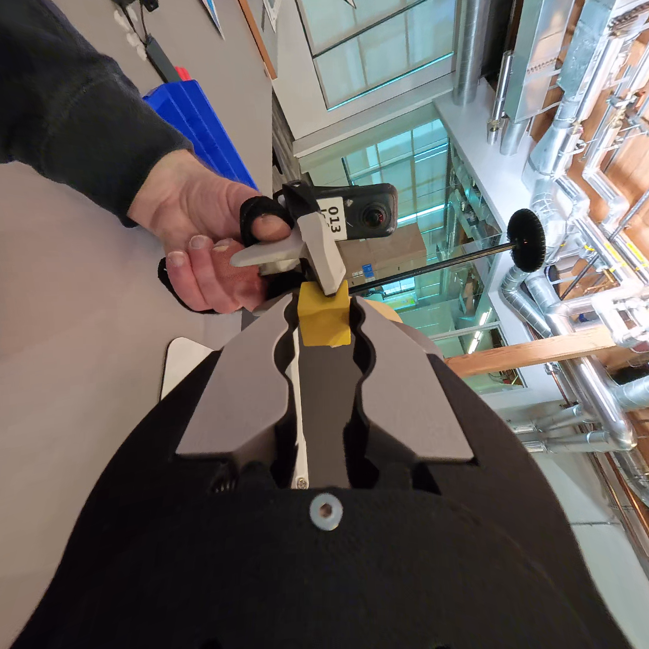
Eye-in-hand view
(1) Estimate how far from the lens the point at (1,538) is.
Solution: It's about 199 mm away.
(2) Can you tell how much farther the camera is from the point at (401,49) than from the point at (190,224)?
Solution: The point at (401,49) is farther by 3867 mm.
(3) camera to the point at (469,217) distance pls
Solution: Maybe 4995 mm.
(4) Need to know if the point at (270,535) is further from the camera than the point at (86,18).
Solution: Nope
